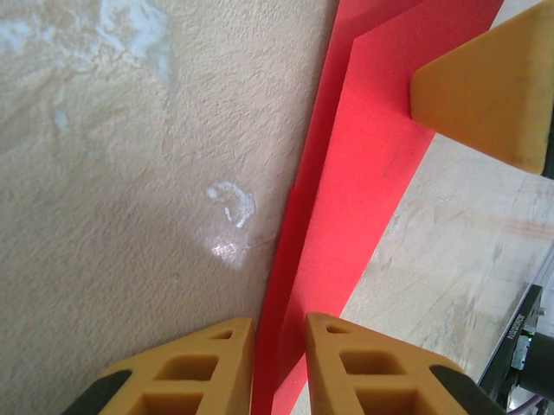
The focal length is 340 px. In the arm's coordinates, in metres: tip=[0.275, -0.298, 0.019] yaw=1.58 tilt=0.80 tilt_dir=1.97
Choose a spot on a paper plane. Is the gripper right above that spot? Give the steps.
Paper plane: pixel (363, 191)
Going straight down, the gripper lands at: (276, 328)
Offset right in the image ≈ 0.032 m
Offset up in the image ≈ 0.036 m
Image right, in the arm's axes = (cos(yaw), sin(yaw)) = (cos(1.58), sin(1.58)) = (-0.009, 1.000)
Image up, in the arm's axes = (-sin(yaw), cos(yaw)) = (-1.000, -0.009)
Move = offset right × image right + offset up × image up = 0.032 × (-0.009, 1.000) + 0.036 × (-1.000, -0.009) = (-0.036, 0.032) m
Goal = tip + move = (0.275, -0.298) + (-0.036, 0.032) = (0.239, -0.266) m
Distance to move = √((-0.036)² + 0.032²) = 0.048 m
Lined up (within 0.02 m)? 0.048 ≥ 0.02, so no
